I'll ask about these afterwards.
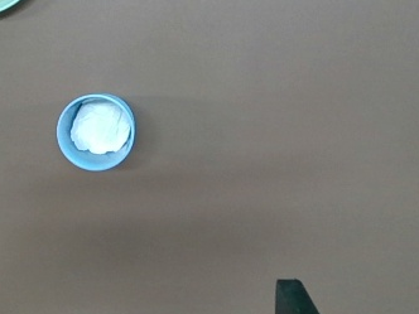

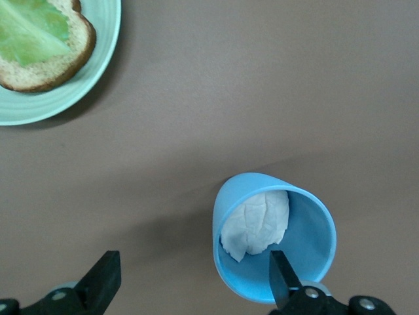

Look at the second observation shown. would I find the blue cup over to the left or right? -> right
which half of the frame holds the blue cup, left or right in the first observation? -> left
